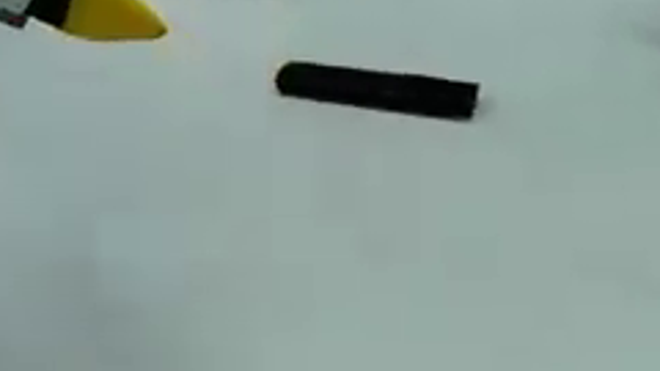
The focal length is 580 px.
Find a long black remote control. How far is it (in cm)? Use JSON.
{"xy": [408, 94], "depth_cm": 41.5}
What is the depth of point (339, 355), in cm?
24.2
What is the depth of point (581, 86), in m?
0.449
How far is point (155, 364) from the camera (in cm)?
23.0
